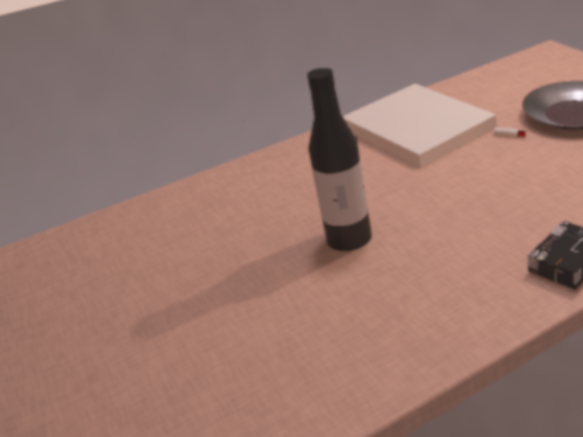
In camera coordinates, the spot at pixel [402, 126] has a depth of 1143 mm.
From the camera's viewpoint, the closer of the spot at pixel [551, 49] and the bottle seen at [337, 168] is the bottle seen at [337, 168].
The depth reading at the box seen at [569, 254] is 811 mm.
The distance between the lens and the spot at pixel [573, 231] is 842 mm.
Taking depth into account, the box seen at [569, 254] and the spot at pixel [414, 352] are 213 mm apart.
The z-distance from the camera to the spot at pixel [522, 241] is 888 mm.
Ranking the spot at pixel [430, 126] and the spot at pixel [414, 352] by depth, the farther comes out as the spot at pixel [430, 126].
